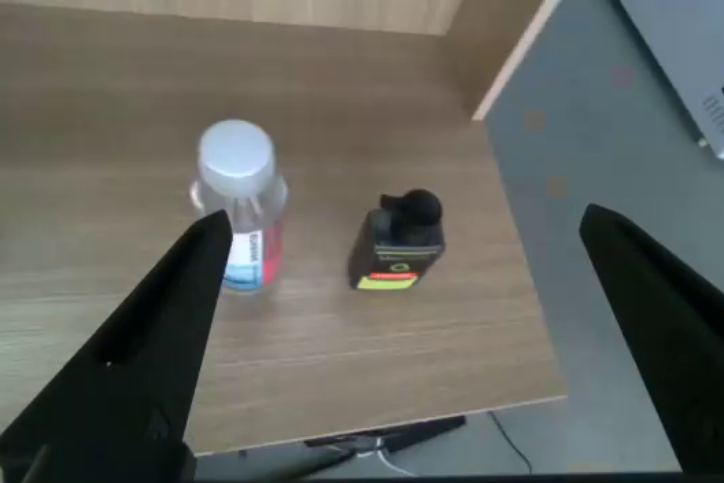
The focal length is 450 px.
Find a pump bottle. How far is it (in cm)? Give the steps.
Location: (399, 247)
Opposite edges: (357, 240), (444, 240)
Apparent size = 444 - 357 = 87 px
Physical size: about 7.6 cm
Depth = focal length * physical size / apparent size = 450 * 7.6 / 87 = 39.3 cm
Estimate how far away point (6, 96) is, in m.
0.43
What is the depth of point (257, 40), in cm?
52.7
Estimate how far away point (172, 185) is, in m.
0.44
